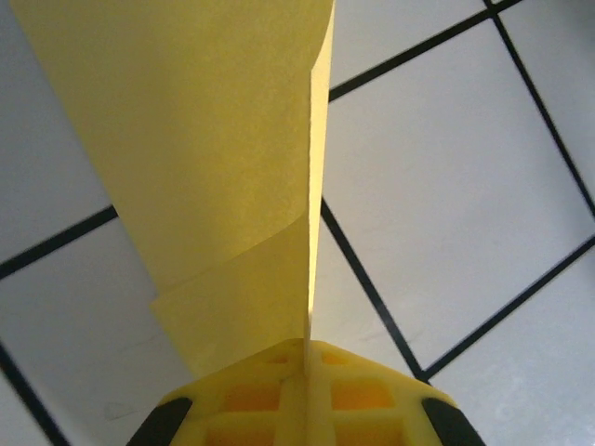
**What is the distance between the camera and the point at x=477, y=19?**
~13.9 centimetres.

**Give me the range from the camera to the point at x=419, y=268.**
~12.9 centimetres.

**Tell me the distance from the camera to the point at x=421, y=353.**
~12.7 centimetres.

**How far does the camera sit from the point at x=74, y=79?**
~10.5 centimetres.

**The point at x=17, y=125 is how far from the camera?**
~10.2 centimetres.

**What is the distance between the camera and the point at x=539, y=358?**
~13.9 centimetres.

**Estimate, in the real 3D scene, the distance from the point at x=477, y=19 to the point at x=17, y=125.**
~16.1 centimetres.

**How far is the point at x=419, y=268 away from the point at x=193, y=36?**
~10.6 centimetres.

